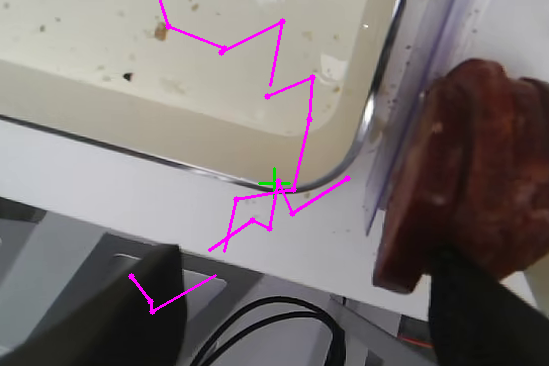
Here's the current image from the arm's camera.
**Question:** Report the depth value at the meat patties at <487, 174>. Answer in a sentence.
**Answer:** That's 4.6 inches.

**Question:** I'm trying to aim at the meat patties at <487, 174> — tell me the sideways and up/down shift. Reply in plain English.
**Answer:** 1.7 inches right and 1.0 inches up to line up with the meat patties at <487, 174>.

